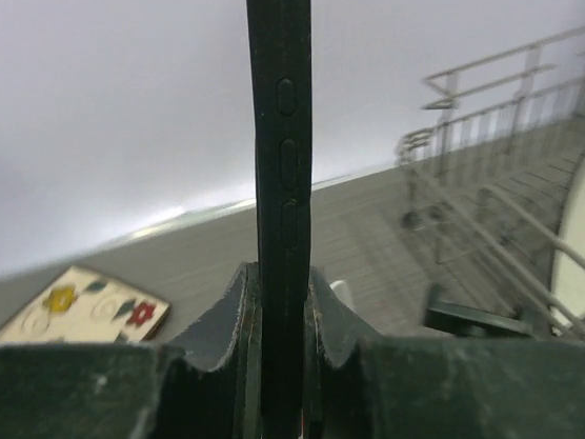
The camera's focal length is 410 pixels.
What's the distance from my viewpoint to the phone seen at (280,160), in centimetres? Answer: 8.9 cm.
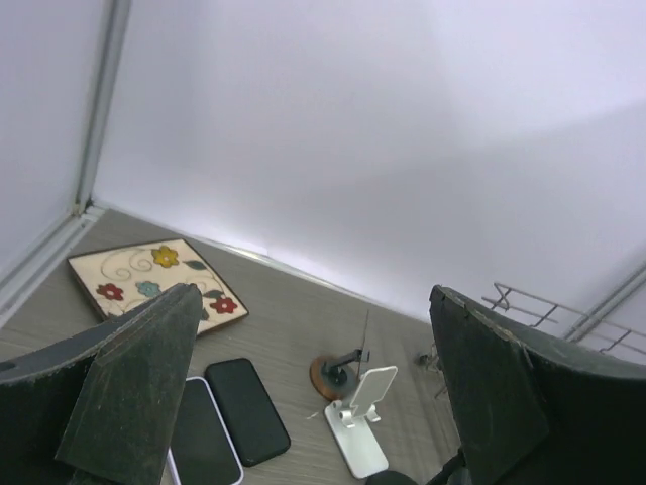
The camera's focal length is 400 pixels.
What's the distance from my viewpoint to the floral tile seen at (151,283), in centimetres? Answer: 63.5 cm.
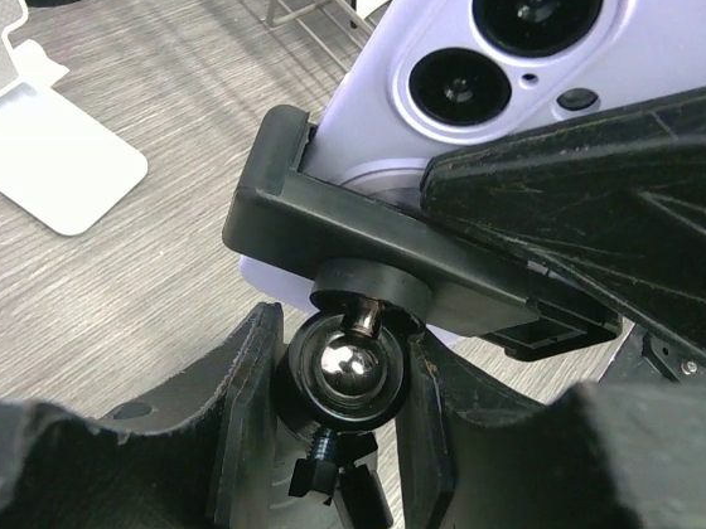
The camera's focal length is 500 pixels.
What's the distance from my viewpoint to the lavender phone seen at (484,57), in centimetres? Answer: 7.3 cm.
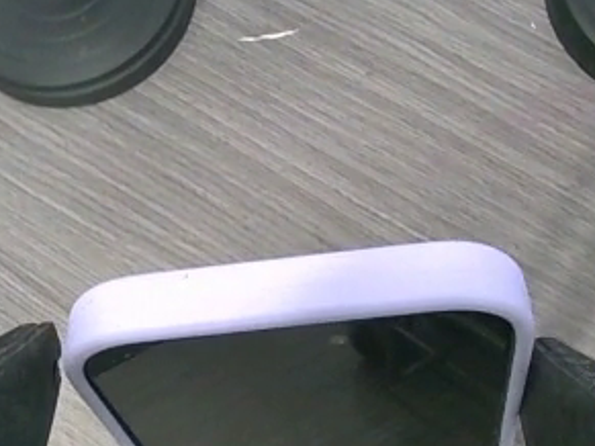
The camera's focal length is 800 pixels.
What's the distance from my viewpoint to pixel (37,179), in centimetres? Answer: 34.2 cm.
